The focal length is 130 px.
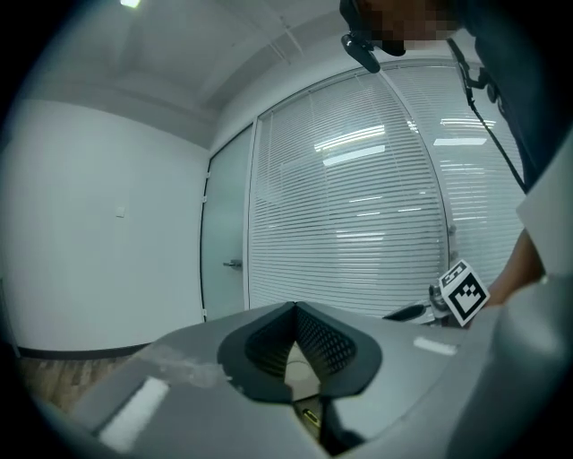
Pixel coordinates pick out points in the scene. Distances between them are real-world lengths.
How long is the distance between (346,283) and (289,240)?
0.367m

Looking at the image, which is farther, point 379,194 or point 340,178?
point 340,178

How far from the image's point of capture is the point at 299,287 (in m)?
0.683

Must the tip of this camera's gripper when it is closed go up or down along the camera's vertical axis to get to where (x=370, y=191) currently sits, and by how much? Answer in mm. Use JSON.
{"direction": "up", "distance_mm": 230}

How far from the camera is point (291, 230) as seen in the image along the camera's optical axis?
0.750 metres

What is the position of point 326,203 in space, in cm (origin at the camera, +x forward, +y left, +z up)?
(66.0, -18.8, 13.8)

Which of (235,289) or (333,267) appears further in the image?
(235,289)

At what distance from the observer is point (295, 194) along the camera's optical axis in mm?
761

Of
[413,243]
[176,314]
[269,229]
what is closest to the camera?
[413,243]

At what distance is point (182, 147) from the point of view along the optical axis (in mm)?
1259

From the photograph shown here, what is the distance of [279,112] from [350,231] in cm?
113.2

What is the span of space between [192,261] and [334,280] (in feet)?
5.030

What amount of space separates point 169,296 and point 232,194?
4.257 ft

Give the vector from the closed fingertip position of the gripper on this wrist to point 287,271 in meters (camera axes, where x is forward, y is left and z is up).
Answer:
(0.623, 0.015, -0.174)

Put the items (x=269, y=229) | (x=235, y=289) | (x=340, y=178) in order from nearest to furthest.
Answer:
(x=340, y=178) < (x=269, y=229) < (x=235, y=289)

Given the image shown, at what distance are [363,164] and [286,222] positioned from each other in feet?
1.668

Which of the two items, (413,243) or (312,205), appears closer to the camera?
(413,243)

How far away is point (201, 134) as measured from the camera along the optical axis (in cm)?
150.6

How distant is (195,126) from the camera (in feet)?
4.647

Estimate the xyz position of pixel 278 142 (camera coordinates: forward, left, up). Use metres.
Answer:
(0.887, 0.075, 0.650)

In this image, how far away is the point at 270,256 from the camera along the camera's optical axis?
31.79 inches

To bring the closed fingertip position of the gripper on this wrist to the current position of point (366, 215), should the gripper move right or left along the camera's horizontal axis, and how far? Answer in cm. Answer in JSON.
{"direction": "right", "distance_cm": 33.6}

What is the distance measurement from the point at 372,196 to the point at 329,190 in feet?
0.693

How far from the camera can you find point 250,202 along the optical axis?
3.072 ft

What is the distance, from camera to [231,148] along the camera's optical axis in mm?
1252

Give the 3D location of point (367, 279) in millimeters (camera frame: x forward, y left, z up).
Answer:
(515, -337, -210)

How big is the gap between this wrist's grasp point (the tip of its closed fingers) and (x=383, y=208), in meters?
0.584
